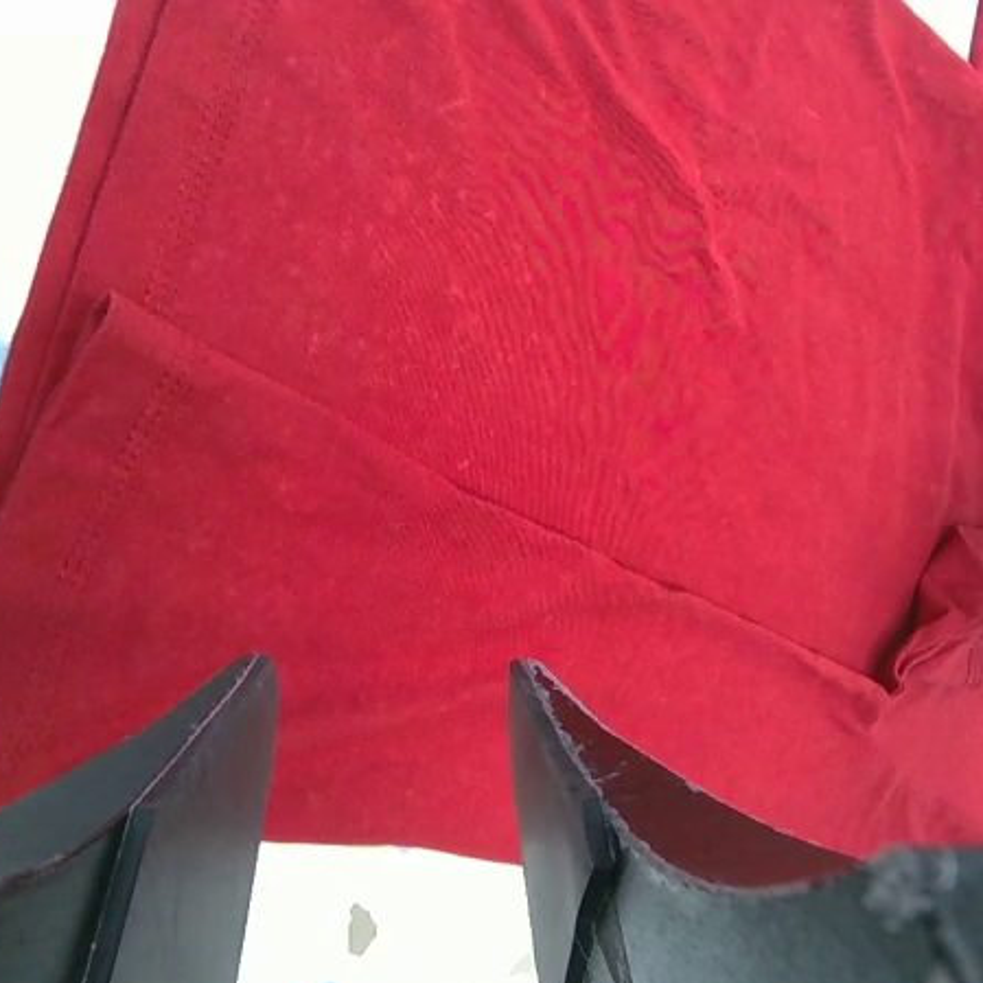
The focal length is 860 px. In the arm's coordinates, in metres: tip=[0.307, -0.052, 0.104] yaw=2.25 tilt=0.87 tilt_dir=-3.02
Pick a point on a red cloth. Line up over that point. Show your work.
Red cloth: at (653, 349)
Spot straight below the gripper: (212, 581)
Gap right in the image ≈ 0.163 m
Gap up in the image ≈ 0.069 m
Image right, in the arm's axes = (cos(yaw), sin(yaw)) = (cos(2.25), sin(2.25)) = (-0.628, 0.778)
Image up, in the arm's axes = (-sin(yaw), cos(yaw)) = (-0.778, -0.628)
Move = gap right * image right + gap up * image up = 0.163 * (-0.628, 0.778) + 0.069 * (-0.778, -0.628) = (-0.156, 0.083) m
Target = tip + move = (0.307, -0.052) + (-0.156, 0.083) = (0.151, 0.031) m
Distance to move = sqrt((-0.156)^2 + 0.083^2) = 0.177 m
Lined up before moving (within 0.02 m)? 0.177 >= 0.02, so no
